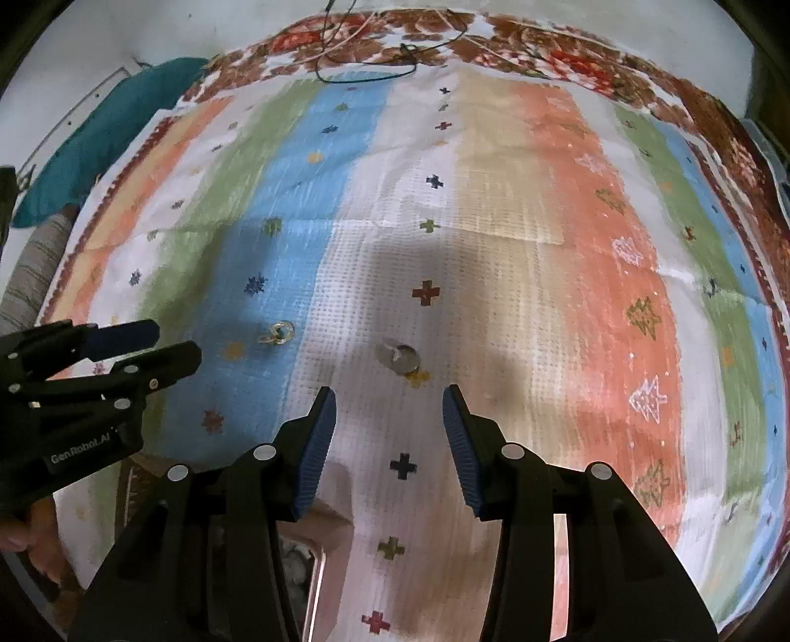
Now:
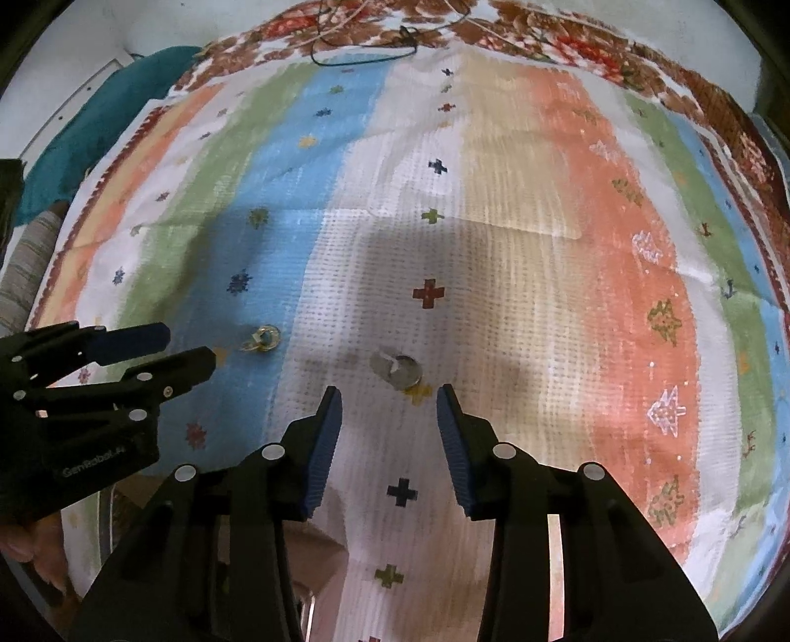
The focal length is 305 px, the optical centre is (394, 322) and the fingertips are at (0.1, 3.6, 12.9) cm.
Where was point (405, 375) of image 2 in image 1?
[405, 362]
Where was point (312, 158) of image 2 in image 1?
[320, 173]
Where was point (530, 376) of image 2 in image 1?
[516, 364]
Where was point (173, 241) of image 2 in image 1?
[189, 247]
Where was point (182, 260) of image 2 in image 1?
[199, 263]
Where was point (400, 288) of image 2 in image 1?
[401, 288]
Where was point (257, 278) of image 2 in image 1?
[272, 280]
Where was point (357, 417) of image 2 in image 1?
[363, 400]
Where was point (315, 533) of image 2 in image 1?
[322, 508]
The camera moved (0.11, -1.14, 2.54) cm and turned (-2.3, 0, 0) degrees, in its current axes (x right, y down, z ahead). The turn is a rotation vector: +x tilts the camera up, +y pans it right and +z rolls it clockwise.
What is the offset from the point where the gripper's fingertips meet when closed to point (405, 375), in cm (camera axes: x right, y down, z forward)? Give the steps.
In image 1: (405, 362)
Lens distortion: small
With the camera's turn undone = (405, 362) rotated by (2.3, 0, 0) degrees = (405, 350)
Parallax in y = 350 − 375 = -25 px
Pixels from centre = 350 − 322 = 28 px
Depth = (focal length × move down − pixels from centre × move ahead) ÷ parallax = (305 × (-1.14) − 28 × 2.54) ÷ (-25) = (-347.7 − 71.12) ÷ (-25) = -418.82 ÷ (-25) = 16.8 cm
Right of the camera = (x − centre x) × depth ÷ focal length = (405 − 394) × 16.8 ÷ 305 = 0.6 cm
Down from the camera = (y − centre y) × depth ÷ focal length = (375 − 322) × 16.8 ÷ 305 = 2.9 cm
Offset = (right, down, depth) − fingertips = (0.6, 2.9, 16.8) − (0.1, 3.6, 12.9) = (0.5, -0.7, 3.9) cm
Between the fingers? no
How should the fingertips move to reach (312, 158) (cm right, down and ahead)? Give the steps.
In image 1: (320, 173)
Lens distortion: too large to triangulate
Depth by eye ≈ 24.8 cm
Right of the camera ≈ -7.7 cm
Down from the camera ≈ -15.4 cm
Offset = (right, down, depth) − fingertips = (-7.7, -15.4, 24.8) − (0.1, 3.6, 12.9) = (-7.8, -19.0, 11.9) cm
Between the fingers? no
